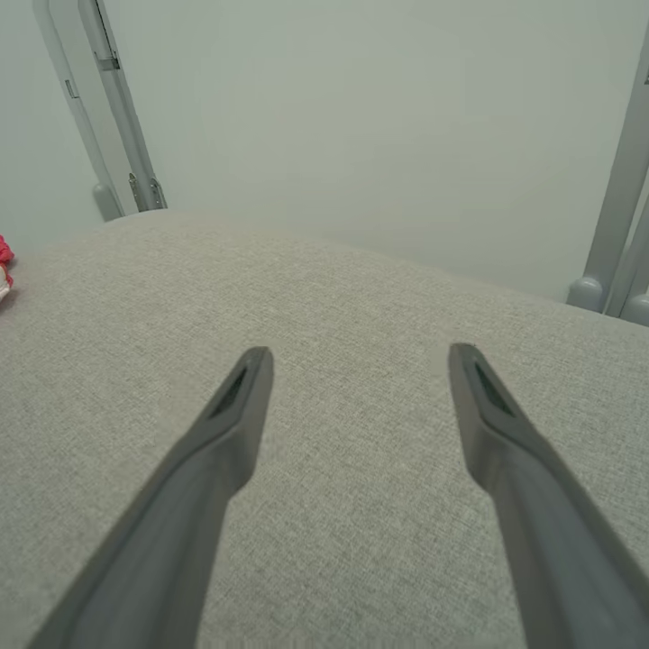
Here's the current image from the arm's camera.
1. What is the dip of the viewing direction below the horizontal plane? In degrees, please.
Approx. 34°.
